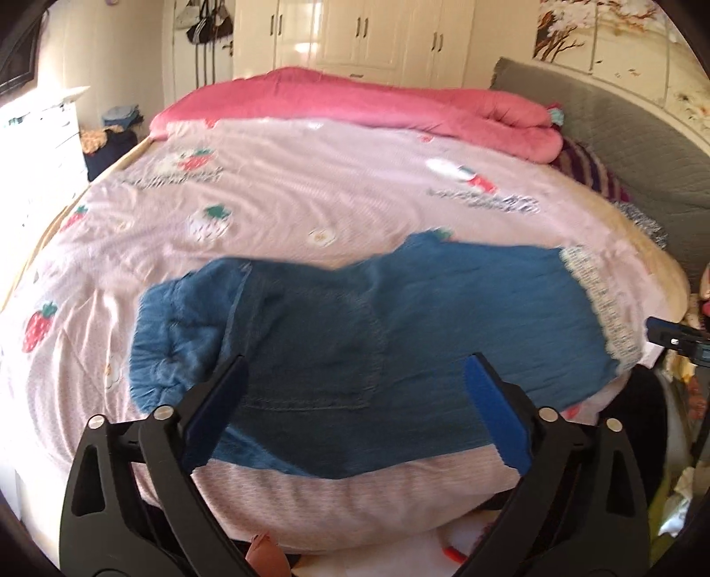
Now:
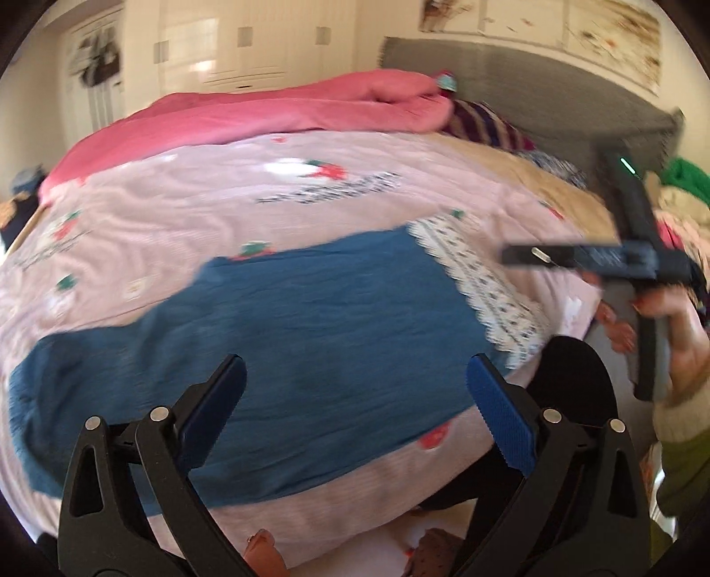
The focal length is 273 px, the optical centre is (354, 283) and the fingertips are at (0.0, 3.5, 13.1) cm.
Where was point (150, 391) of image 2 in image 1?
[385, 338]
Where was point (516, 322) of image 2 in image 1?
[624, 340]
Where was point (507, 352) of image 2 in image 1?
[617, 361]
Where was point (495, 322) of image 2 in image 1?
[610, 338]
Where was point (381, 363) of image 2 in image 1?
[553, 347]
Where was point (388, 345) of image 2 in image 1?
[556, 336]
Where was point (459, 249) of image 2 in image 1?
[591, 277]
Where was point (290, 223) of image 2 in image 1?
[464, 219]
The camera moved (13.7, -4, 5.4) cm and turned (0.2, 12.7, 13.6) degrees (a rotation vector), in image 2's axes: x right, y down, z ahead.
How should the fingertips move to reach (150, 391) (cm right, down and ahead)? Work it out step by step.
In image 1: (385, 338)
Lens distortion: too large to triangulate
Estimated depth ≈ 15.1 cm
Right of the camera ≈ -15.3 cm
Down from the camera ≈ 8.2 cm
From the fingertips = (right, down, depth) − fingertips = (-15.3, 8.2, 15.1) − (0.0, 3.5, 13.1) = (-15.3, 4.7, 2.0) cm
Between the fingers? no
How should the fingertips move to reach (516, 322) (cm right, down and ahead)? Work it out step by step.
In image 1: (624, 340)
Lens distortion: too large to triangulate
Estimated depth ≈ 22.7 cm
Right of the camera ≈ 15.6 cm
Down from the camera ≈ 3.7 cm
From the fingertips = (right, down, depth) − fingertips = (15.6, 3.7, 22.7) − (0.0, 3.5, 13.1) = (15.6, 0.2, 9.6) cm
Between the fingers? no
